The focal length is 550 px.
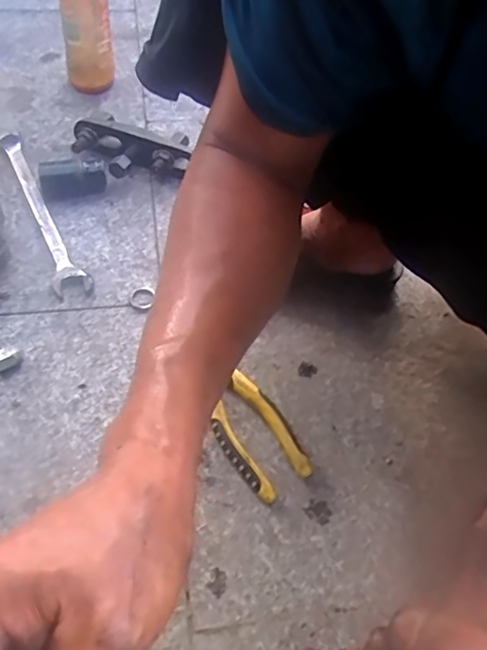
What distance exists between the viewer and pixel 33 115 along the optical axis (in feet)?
2.309

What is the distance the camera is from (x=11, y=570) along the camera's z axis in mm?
178

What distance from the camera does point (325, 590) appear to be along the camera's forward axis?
1.480 feet

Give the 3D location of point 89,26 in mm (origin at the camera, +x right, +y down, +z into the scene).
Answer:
(-192, -371, 659)

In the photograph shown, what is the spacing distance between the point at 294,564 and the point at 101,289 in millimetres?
321

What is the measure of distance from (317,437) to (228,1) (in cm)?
37.6

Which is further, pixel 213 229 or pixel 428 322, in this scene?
pixel 428 322

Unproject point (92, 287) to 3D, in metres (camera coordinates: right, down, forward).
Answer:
(-0.160, -0.040, 0.575)

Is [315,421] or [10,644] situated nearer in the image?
[10,644]

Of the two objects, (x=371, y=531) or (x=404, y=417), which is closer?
(x=371, y=531)

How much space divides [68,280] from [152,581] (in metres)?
0.429

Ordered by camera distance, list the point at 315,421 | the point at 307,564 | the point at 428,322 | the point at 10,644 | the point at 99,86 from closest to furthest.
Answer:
1. the point at 10,644
2. the point at 307,564
3. the point at 315,421
4. the point at 428,322
5. the point at 99,86

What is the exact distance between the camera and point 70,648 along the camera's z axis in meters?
0.179

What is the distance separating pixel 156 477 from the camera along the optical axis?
0.723ft

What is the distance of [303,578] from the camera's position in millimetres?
454

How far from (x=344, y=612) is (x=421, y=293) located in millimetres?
334

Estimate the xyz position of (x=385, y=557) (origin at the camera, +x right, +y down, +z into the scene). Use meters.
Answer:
(0.113, 0.186, 0.466)

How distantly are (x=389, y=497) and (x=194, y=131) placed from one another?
0.495m

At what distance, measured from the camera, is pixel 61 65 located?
76.3 centimetres

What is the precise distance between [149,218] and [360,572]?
1.377 ft

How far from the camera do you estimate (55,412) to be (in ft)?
1.637

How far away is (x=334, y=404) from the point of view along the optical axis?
537 millimetres

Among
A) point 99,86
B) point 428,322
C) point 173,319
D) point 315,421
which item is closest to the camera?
point 173,319
